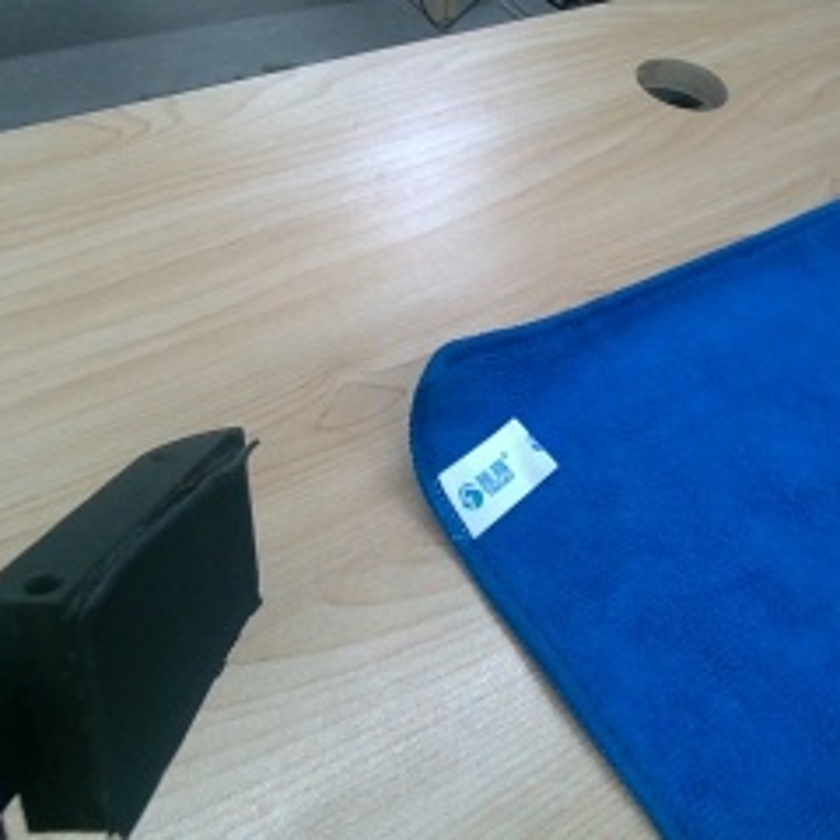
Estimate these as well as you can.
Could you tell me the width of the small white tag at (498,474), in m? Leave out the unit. 0.020
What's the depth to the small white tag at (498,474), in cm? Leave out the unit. 23.0
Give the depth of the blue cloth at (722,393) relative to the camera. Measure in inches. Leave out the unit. 10.3
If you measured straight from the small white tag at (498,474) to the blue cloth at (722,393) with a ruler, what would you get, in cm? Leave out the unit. 8.8
